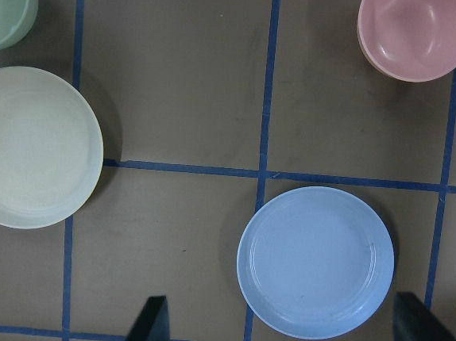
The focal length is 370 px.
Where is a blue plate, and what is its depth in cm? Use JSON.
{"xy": [315, 253], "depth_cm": 49.3}
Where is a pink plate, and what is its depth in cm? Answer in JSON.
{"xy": [416, 23], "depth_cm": 46.0}
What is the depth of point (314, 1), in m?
0.470
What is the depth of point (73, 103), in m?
0.462
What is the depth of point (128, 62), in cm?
47.4
